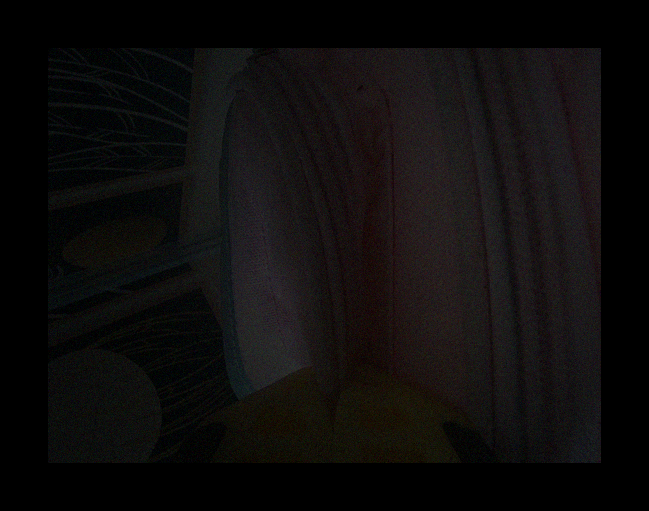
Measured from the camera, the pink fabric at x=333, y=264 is 8.0 centimetres away.
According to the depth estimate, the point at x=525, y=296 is 6.3 centimetres from the camera.
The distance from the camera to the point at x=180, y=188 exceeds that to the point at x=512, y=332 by 53.5 centimetres.
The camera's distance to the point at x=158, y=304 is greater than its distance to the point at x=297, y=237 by 64.4 centimetres.
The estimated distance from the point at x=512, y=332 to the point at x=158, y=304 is 77.2 centimetres.
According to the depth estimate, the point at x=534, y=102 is 6.1 centimetres from the camera.
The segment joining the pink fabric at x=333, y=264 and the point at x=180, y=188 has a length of 59.2 centimetres.
